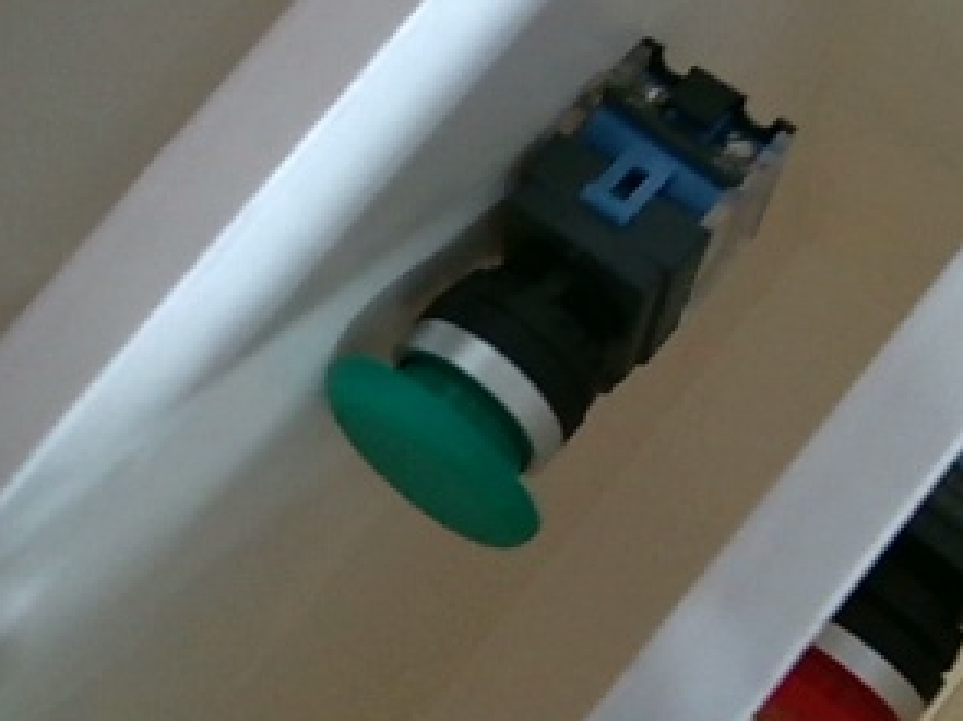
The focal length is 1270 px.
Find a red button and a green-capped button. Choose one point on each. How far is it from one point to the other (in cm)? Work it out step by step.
Red button: pixel (836, 712), depth ≈ 23.0 cm
Green-capped button: pixel (450, 434), depth ≈ 18.9 cm
Gap across the image ≈ 8.9 cm
Depth gap = 23.0 − 18.9 = 4.1 cm
Straight-line distance = √(gap across the image² + depth gap²) = √(8.9² + 4.1²) = 9.8 cm
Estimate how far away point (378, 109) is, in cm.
13.9
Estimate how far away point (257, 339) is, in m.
0.156
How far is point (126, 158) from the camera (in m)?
0.170
